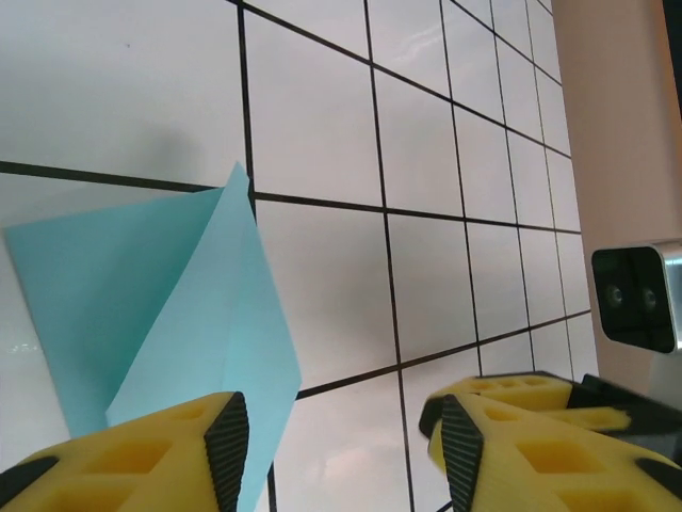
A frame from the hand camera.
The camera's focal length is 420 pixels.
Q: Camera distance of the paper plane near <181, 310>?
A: 6.9 inches
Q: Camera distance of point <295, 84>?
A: 9.3 inches
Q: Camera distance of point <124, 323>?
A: 6.3 inches
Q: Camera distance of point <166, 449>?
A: 2.7 inches
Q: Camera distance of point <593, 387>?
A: 7.2 inches
